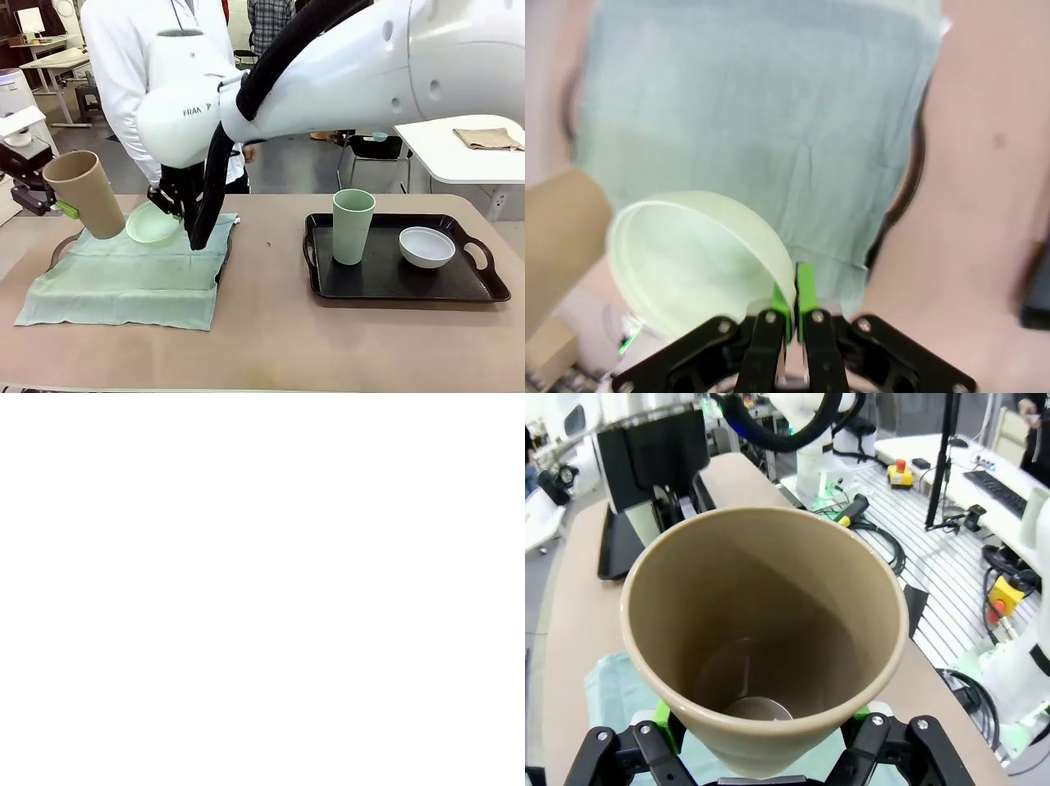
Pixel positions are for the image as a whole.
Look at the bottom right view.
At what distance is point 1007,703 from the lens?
376 mm

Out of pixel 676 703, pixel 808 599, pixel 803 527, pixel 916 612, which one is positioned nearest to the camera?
pixel 676 703

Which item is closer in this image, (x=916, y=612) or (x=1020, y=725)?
(x=1020, y=725)

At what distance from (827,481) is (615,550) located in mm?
637

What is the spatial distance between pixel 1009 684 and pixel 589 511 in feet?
3.756

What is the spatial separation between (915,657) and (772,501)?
47.7 centimetres

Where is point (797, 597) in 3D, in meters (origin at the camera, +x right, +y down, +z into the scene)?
(0.008, 0.001, 0.148)

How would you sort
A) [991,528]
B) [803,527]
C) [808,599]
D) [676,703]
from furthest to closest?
[991,528] > [808,599] > [803,527] > [676,703]

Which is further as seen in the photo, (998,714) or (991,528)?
(991,528)

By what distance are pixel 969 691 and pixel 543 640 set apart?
7.390 feet

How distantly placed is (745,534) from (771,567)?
0.071 feet

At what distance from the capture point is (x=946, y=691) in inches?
13.53

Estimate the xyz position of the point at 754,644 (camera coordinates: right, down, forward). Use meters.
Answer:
(-0.016, 0.028, 0.174)

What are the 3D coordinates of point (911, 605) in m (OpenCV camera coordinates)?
(0.278, 0.022, 0.598)

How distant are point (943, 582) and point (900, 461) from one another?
49.2cm

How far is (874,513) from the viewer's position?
2.800ft

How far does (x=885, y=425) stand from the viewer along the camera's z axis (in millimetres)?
3178

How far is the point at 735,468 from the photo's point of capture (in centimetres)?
82.5

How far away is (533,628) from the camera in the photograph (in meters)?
1.628

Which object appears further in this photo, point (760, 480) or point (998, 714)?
point (760, 480)

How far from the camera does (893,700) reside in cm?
34.7

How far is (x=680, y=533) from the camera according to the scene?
0.350 ft

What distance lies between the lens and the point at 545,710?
361 millimetres
